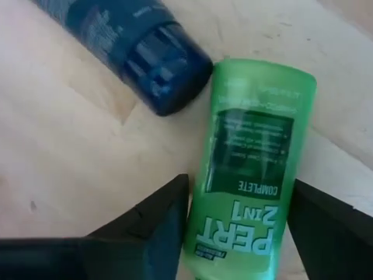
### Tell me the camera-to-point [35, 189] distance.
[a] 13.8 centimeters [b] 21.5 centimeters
[a] 13.8 centimeters

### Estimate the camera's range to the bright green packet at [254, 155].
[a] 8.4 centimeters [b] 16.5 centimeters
[a] 8.4 centimeters

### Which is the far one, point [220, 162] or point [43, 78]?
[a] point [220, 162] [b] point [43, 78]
[b] point [43, 78]

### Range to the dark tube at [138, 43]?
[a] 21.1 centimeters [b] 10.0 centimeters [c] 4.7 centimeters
[b] 10.0 centimeters

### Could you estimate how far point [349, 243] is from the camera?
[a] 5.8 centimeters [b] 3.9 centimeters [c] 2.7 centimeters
[a] 5.8 centimeters

